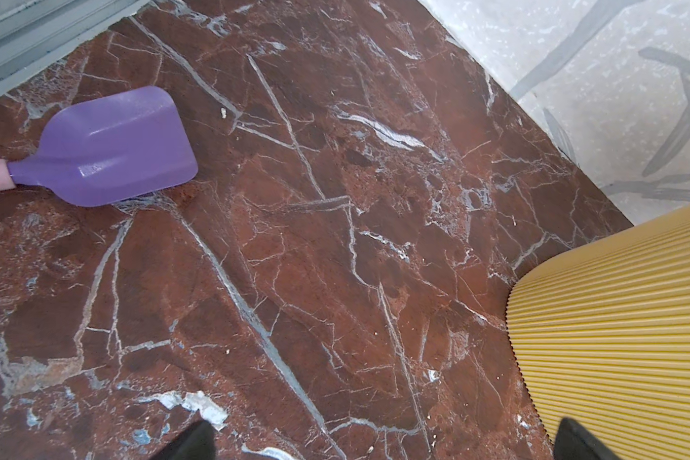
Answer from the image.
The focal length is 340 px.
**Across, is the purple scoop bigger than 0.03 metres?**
Yes.

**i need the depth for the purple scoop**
Roughly 0.228 metres.

